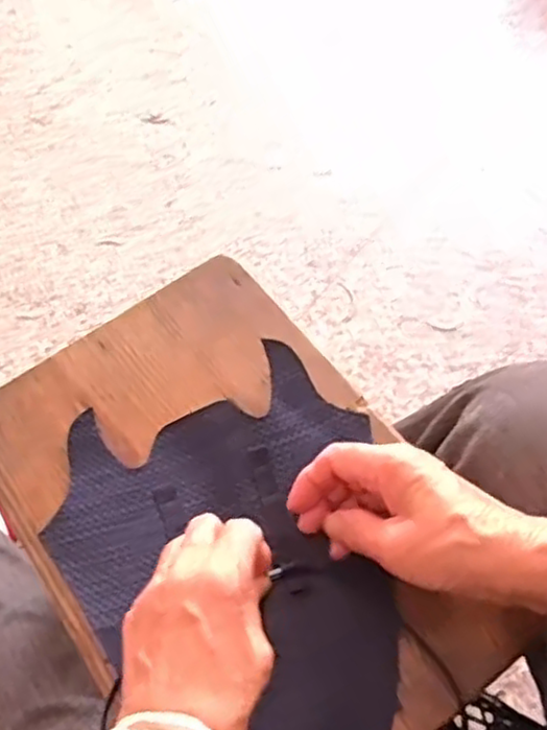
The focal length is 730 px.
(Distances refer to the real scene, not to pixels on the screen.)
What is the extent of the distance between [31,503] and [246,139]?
832 mm

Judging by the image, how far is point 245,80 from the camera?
121.7 centimetres

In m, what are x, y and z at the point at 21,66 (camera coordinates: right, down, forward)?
(-0.447, -0.529, 1.265)

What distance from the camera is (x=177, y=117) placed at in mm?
1195

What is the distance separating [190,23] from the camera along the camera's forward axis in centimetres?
128.9

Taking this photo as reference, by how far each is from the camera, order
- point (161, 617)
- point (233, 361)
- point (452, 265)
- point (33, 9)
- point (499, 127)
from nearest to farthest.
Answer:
point (161, 617), point (233, 361), point (452, 265), point (499, 127), point (33, 9)

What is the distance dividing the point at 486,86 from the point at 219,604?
1.136m

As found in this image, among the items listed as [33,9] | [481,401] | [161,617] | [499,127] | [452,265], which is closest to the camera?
[161,617]

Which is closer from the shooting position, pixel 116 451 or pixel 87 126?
pixel 116 451

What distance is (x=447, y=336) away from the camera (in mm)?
975

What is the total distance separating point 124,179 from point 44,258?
18.6 cm

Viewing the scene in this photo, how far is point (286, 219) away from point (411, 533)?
0.777 meters

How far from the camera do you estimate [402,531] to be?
0.364 m

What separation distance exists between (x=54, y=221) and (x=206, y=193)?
0.236 meters

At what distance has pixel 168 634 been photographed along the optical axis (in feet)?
1.128

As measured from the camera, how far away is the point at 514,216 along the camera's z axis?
1076 millimetres

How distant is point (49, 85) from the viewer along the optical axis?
123.9 cm

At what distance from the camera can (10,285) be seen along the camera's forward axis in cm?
104.5

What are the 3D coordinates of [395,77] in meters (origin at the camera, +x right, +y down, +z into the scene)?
(0.211, -0.499, 1.250)

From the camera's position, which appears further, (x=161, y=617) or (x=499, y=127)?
(x=499, y=127)

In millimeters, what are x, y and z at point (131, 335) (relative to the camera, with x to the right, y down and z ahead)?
(-102, -21, 518)

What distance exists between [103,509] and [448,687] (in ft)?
0.737

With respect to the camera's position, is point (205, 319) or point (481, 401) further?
point (205, 319)
